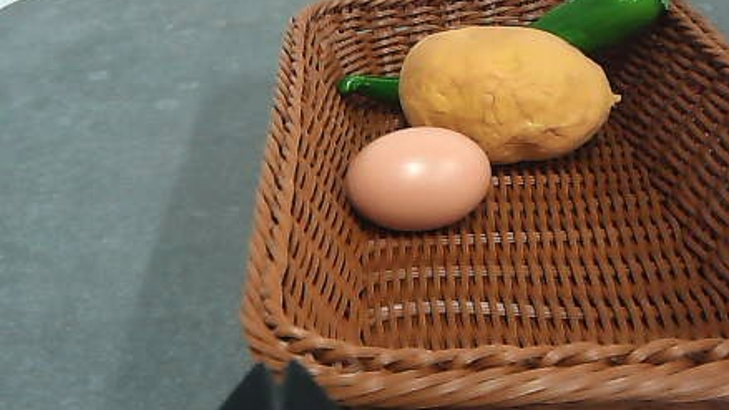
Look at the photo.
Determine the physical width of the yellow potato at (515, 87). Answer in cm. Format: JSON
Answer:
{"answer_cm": 6}
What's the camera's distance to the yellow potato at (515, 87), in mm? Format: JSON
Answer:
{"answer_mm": 320}
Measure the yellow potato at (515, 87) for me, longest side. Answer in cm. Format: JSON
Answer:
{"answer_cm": 9}
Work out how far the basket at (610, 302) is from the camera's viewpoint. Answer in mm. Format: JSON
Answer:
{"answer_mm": 279}
